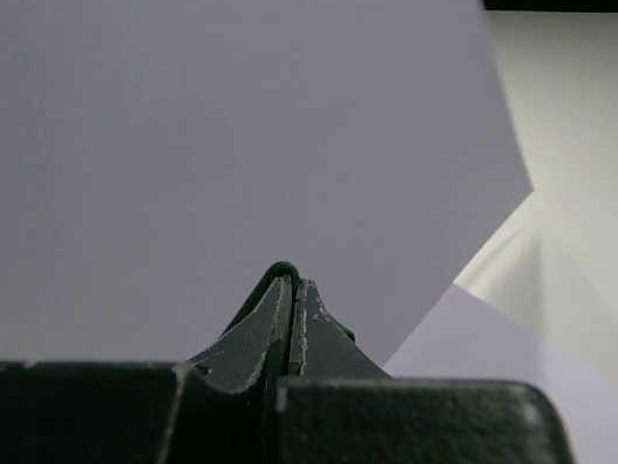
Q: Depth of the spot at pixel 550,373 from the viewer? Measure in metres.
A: The depth is 0.988 metres.
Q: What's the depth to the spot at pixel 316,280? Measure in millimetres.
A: 871 millimetres from the camera.
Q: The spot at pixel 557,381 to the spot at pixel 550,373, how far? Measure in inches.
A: Roughly 0.9 inches in a straight line.
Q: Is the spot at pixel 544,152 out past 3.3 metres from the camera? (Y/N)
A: N
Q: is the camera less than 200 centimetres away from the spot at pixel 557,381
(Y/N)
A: Y
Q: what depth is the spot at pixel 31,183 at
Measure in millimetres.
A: Approximately 574 millimetres.
